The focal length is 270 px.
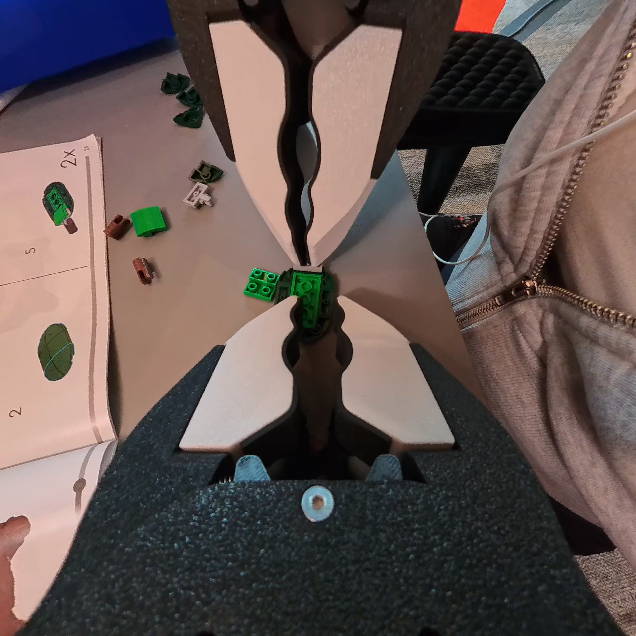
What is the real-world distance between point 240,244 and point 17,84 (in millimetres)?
193

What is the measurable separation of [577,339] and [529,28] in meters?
1.86

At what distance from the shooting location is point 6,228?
0.529 feet

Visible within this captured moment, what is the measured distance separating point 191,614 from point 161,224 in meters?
0.17

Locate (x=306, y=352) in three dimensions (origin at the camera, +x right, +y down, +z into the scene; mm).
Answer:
(-6, 19, 146)

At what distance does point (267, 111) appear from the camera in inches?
3.91

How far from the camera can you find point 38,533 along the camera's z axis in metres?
0.11

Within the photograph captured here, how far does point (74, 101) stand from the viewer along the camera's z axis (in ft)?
0.62

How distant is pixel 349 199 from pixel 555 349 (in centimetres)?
12.1

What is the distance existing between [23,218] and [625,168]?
299mm

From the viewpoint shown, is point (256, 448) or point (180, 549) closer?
point (180, 549)

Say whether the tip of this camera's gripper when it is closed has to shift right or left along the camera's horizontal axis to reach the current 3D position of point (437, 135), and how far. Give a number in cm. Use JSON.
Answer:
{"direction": "right", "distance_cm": 12.0}

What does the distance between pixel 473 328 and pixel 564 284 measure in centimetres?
6.1

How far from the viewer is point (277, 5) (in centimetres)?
9.2

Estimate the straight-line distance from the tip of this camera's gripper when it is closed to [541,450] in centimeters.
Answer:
15.9

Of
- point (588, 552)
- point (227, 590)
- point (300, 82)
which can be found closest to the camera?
point (227, 590)

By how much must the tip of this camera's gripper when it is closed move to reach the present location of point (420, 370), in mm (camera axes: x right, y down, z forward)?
(32, 25, -61)

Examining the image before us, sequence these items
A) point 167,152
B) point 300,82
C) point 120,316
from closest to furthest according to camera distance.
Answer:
point 300,82
point 120,316
point 167,152

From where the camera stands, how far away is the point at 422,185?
41.1 centimetres

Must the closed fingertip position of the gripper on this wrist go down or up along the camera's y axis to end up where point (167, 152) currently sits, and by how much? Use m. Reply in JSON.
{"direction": "up", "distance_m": 0.102}

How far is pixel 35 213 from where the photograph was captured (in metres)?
0.16

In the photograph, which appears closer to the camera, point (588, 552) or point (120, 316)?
point (120, 316)

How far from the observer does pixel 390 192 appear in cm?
17.6

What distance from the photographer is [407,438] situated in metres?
0.06

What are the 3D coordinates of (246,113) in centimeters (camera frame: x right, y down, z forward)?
(-2.7, -7.8, 10.2)

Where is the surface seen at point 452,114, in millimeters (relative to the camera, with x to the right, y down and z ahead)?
(128, -193, 253)

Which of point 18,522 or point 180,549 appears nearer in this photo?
point 180,549
